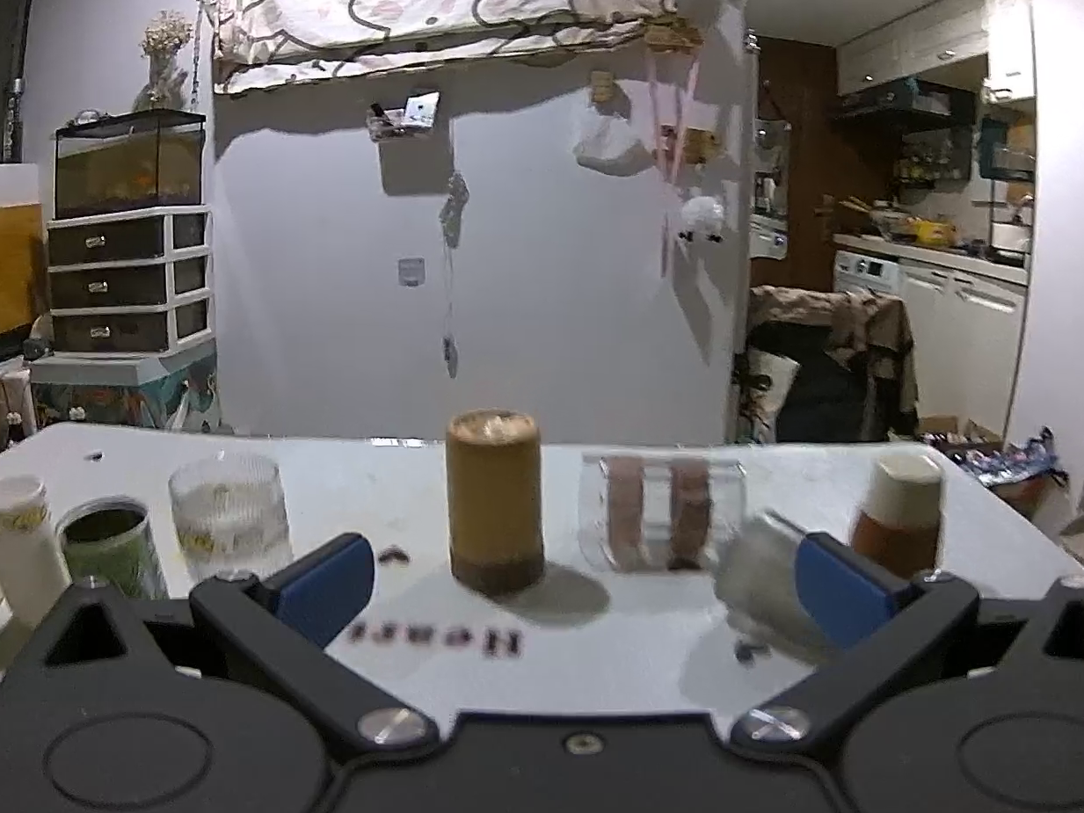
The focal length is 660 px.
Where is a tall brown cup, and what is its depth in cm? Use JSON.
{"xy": [493, 501], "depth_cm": 43.6}
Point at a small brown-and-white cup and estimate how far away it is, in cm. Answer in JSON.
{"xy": [898, 514], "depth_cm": 40.5}
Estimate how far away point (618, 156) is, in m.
1.20
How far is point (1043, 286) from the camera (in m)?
1.57
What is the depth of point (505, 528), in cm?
44.2
